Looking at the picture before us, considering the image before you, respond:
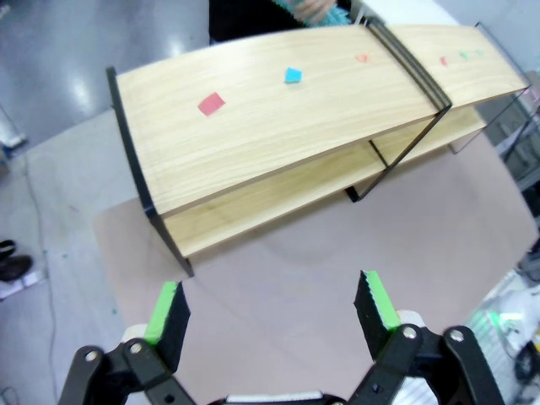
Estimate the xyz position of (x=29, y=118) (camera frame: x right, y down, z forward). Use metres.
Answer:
(-1.592, -0.584, 1.507)

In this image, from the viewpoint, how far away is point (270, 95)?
0.34 m

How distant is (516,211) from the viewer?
0.78 metres

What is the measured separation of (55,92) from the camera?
1597mm

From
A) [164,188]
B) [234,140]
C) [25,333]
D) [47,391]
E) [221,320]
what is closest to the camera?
[164,188]

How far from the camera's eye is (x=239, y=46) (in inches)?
14.37

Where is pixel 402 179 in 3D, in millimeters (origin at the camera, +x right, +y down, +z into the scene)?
(343, -72, 742)

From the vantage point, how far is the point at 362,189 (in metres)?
0.71

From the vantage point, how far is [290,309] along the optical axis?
1.933ft

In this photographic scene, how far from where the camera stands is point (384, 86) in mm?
379

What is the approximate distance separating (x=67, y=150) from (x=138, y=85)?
1582 mm

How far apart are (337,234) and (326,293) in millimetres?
132

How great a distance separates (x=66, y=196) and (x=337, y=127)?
1593mm

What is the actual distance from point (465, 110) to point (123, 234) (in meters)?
0.88

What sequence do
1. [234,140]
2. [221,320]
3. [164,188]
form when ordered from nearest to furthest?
[164,188], [234,140], [221,320]

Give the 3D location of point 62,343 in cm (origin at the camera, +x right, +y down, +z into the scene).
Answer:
(-99.7, 65.4, 111.7)

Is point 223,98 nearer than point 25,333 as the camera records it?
Yes

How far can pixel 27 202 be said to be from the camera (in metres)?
1.34

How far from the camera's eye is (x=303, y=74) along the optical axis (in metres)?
0.36

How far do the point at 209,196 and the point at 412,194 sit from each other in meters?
0.61

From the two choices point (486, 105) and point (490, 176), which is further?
point (486, 105)

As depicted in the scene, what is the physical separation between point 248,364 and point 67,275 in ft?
3.92

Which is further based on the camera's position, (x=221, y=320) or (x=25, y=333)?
(x=25, y=333)
